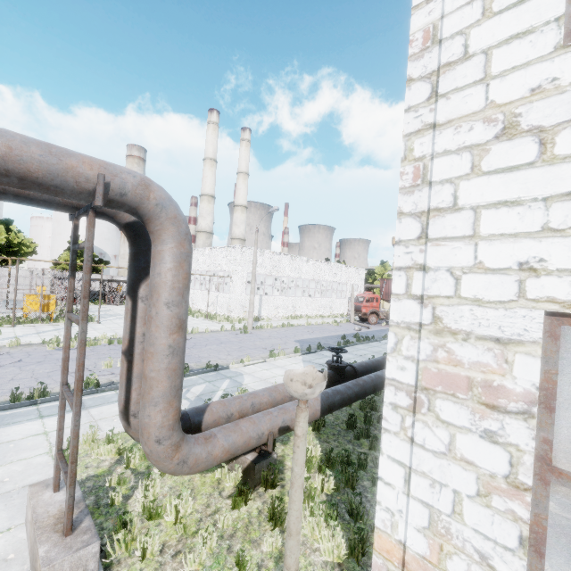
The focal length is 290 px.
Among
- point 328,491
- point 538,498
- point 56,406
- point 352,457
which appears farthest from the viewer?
point 56,406

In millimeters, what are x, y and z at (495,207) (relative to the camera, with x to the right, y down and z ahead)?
(1634, -607, 2221)

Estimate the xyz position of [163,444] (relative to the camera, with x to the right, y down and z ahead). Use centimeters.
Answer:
(-177, 232, 416)

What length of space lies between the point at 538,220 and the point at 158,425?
16.0ft

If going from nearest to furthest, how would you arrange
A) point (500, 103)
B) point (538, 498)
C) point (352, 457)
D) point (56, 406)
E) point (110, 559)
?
1. point (538, 498)
2. point (500, 103)
3. point (110, 559)
4. point (352, 457)
5. point (56, 406)

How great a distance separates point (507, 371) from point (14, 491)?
7.68 m

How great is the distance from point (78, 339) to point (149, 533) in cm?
327

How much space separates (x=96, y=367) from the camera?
1200cm

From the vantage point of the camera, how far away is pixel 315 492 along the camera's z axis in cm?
523

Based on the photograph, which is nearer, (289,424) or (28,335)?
(289,424)

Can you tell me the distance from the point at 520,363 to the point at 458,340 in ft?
1.36

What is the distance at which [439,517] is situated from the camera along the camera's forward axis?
7.79ft

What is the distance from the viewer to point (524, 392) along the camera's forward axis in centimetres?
204

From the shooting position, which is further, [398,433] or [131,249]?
[131,249]

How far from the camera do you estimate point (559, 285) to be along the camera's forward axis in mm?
1945

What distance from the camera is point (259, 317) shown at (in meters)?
32.4

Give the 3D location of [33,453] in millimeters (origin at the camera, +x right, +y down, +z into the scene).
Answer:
(-5390, 3597, 6105)

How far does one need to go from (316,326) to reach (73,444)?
27439mm

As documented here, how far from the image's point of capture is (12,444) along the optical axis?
20.9 feet

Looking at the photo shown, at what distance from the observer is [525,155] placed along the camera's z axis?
2.11 m

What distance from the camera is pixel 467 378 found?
2.29 meters

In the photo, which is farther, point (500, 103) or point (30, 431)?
point (30, 431)

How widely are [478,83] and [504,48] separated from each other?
0.26 m
